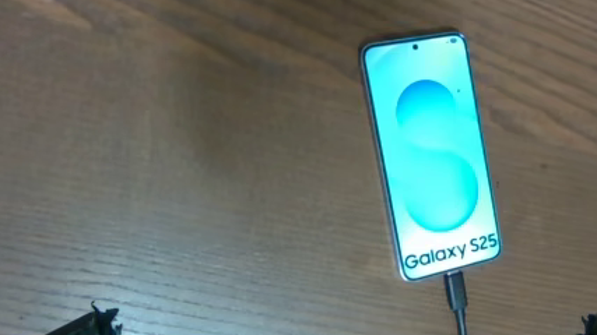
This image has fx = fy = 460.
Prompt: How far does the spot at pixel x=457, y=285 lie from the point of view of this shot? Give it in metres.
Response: Roughly 0.277 m

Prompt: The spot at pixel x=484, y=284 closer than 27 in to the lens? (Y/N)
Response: Y

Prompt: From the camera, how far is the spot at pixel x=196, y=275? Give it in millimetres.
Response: Roughly 257 mm

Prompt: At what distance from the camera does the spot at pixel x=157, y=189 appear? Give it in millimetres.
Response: Roughly 255 mm

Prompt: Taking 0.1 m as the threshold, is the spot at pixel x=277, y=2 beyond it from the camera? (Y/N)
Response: Y

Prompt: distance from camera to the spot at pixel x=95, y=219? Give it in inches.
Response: Roughly 9.8 in

